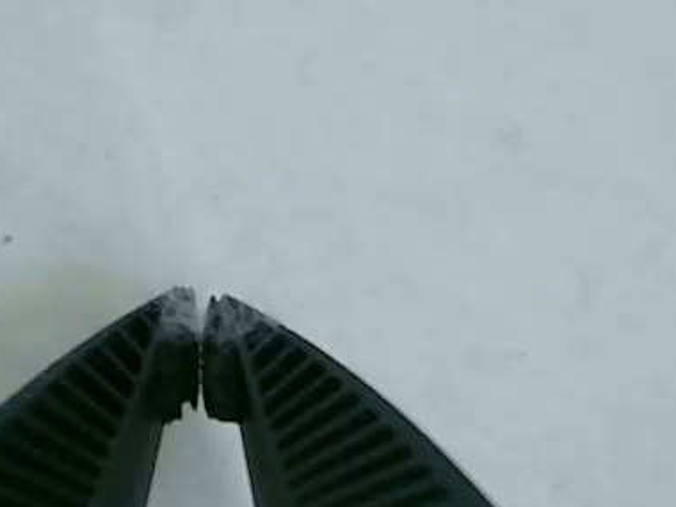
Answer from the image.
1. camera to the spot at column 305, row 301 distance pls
It's roughly 17cm from the lens.
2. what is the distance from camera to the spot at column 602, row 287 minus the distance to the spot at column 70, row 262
About 3cm further away.
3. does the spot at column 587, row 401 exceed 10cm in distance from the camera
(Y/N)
Y
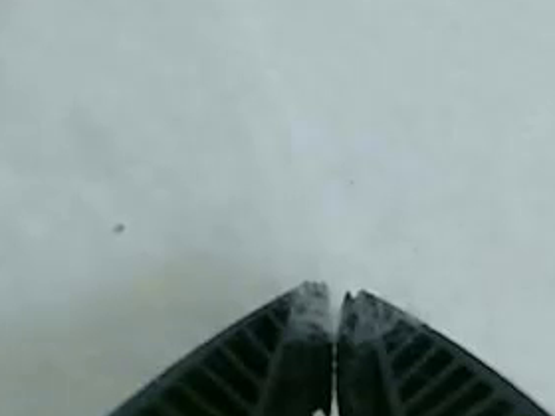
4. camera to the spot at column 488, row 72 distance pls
It's roughly 16cm from the lens.
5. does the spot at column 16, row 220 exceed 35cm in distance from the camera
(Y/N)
N
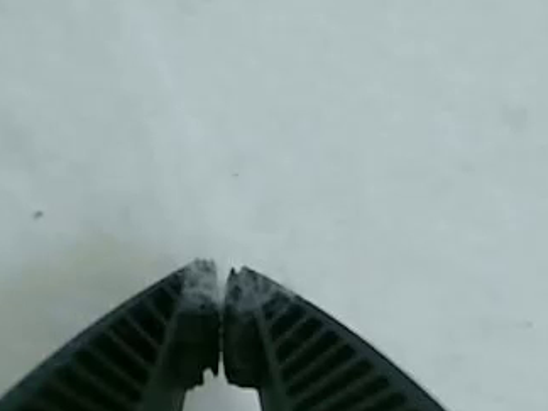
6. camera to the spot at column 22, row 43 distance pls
It's roughly 16cm from the lens.
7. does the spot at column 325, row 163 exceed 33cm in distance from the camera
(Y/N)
N
